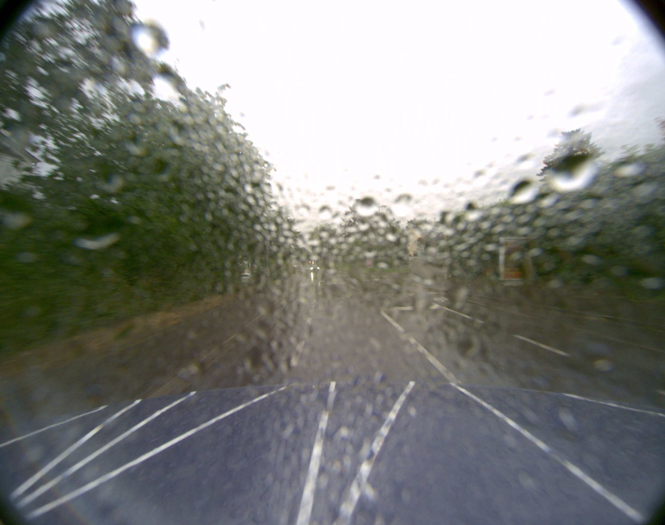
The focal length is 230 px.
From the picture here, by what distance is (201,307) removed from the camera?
25.0 ft

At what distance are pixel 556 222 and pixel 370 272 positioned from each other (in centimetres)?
2057

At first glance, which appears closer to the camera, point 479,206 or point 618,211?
point 618,211

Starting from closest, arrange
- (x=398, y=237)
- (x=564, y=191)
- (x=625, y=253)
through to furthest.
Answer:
1. (x=625, y=253)
2. (x=564, y=191)
3. (x=398, y=237)

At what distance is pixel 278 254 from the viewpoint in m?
47.2

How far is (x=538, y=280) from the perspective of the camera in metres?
9.99

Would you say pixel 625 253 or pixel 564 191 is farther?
pixel 564 191

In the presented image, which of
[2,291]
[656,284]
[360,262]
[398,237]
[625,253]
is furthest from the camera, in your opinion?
[360,262]

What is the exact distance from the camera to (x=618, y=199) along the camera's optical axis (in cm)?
691

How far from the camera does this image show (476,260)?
1326cm

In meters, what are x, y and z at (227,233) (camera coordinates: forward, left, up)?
(9.48, 4.32, 1.30)

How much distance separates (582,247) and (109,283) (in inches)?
521

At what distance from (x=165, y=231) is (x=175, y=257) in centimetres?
109

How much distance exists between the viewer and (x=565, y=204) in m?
8.23

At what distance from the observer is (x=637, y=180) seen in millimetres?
6168

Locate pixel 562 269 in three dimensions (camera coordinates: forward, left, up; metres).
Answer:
(8.79, -8.61, -0.16)

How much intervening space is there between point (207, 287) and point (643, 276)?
13.7 meters

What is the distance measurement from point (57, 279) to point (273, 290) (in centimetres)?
987

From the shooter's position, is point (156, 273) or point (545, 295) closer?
point (156, 273)

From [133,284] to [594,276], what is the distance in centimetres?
1353

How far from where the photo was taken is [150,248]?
5614mm

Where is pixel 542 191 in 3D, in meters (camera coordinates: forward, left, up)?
(9.52, -8.51, 3.02)

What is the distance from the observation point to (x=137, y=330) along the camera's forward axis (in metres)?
5.03
